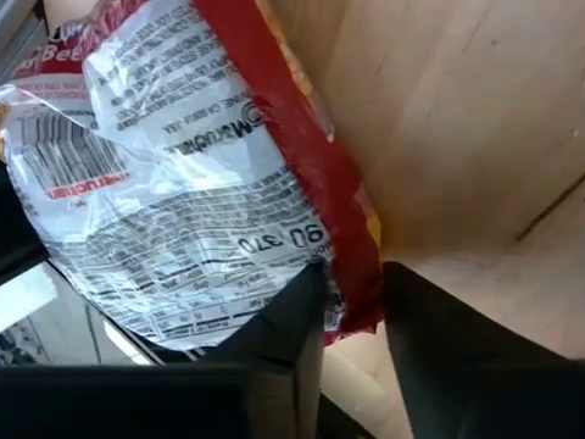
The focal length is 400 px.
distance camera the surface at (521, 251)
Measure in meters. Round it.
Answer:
0.09 meters
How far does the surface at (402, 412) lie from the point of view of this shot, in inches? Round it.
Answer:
6 inches
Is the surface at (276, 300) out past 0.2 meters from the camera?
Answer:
no
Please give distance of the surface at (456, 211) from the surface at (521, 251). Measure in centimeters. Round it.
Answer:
2 centimeters
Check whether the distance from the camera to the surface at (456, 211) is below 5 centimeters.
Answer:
no
